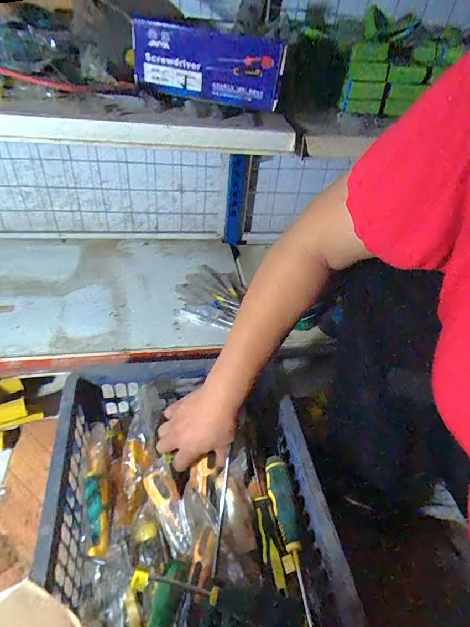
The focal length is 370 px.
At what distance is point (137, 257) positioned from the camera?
0.899 meters

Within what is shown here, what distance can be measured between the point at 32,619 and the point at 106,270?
2.253ft

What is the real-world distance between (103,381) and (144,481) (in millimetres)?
154

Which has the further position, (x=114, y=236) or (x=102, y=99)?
(x=114, y=236)

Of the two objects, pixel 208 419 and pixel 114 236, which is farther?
pixel 114 236

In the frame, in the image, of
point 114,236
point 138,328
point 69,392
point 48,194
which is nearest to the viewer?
point 69,392

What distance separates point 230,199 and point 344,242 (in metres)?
0.654

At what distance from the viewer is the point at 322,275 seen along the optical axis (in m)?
0.386

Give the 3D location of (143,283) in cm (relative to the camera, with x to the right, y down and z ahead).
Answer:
(-20.4, -6.7, 82.8)

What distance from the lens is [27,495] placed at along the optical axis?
57.4 centimetres

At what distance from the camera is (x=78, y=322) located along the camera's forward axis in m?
0.715

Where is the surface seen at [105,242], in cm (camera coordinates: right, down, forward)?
(-32.3, -17.8, 93.0)

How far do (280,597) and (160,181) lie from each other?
84.1cm

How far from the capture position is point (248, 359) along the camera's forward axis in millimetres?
423

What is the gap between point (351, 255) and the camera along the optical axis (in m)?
0.371

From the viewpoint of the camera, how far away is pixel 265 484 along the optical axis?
48.2 centimetres

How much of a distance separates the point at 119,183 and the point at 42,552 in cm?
75.9

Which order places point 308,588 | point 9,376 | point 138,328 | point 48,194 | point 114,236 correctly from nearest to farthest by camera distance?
point 308,588, point 9,376, point 138,328, point 48,194, point 114,236

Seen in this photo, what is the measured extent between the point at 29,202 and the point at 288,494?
2.705ft

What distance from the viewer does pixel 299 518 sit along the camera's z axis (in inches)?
17.65

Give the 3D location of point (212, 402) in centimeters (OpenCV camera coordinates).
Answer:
(-2.7, 10.8, 45.4)

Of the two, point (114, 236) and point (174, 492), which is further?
point (114, 236)

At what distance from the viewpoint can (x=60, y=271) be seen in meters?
0.818
